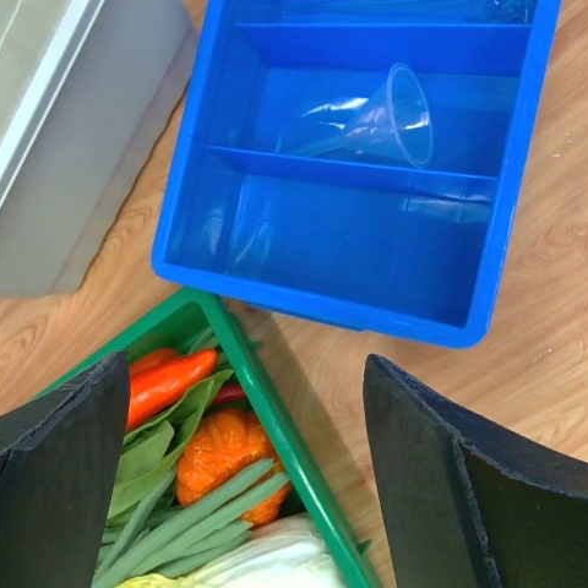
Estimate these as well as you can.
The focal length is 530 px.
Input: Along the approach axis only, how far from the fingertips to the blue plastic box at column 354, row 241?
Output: 179 millimetres.
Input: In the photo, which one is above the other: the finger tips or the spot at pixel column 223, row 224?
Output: The spot at pixel column 223, row 224.
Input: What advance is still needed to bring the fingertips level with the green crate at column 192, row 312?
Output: 140 millimetres.
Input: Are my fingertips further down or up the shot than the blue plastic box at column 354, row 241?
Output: Down.
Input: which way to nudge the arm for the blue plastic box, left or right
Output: Right.
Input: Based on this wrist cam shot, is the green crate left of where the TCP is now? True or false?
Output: True.
